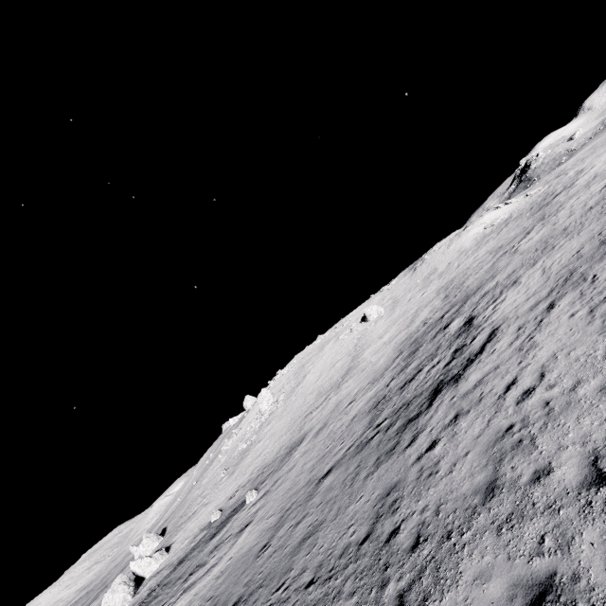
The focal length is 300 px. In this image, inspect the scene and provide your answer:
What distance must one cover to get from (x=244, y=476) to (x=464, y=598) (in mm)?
33162

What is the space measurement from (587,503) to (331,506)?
376 inches

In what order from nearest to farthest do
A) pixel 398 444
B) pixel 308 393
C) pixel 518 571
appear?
pixel 518 571, pixel 398 444, pixel 308 393

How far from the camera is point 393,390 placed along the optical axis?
63.8ft

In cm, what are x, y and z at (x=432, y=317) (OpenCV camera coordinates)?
(1236, 140, 2897)

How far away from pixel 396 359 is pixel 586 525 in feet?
71.7

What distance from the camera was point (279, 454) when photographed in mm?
30359

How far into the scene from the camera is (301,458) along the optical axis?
23203 millimetres

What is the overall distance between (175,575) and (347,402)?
18408mm

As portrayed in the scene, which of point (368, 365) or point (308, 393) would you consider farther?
point (308, 393)

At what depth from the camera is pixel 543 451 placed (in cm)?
662

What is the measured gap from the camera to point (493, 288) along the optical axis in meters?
21.5

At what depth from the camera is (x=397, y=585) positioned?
6.61m

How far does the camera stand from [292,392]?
48719mm

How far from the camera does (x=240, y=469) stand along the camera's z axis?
38.0 meters

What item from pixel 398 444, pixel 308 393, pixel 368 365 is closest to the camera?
pixel 398 444

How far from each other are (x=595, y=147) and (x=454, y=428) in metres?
64.4

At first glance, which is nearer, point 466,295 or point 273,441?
point 466,295

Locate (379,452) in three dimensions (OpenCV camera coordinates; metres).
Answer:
(3.34, 6.53, 13.27)

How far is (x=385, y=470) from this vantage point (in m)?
11.4

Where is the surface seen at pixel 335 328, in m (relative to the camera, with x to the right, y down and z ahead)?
(6.79, 5.21, 62.94)

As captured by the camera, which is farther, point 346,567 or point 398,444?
point 398,444

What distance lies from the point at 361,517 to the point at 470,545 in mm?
4738
